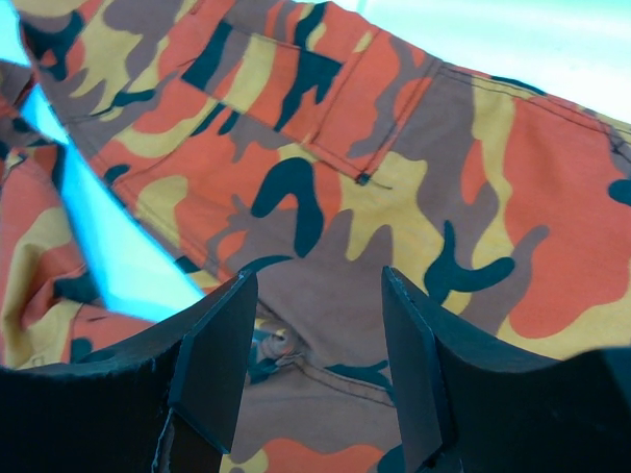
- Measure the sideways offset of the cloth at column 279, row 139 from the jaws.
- 3.7 cm to the left
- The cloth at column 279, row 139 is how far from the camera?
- roughly 33.0 cm
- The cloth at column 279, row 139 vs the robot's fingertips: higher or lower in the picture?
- higher
